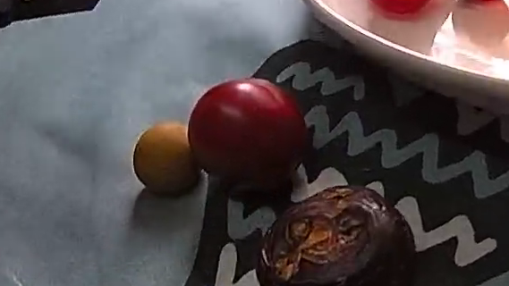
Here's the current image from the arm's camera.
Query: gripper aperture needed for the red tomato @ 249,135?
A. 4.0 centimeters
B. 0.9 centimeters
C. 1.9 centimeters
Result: A. 4.0 centimeters
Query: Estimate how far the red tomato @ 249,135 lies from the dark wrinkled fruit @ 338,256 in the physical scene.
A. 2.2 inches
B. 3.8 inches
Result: A. 2.2 inches
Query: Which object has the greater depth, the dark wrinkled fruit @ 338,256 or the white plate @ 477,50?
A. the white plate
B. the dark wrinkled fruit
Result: A. the white plate
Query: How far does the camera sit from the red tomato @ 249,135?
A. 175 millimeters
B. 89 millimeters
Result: A. 175 millimeters
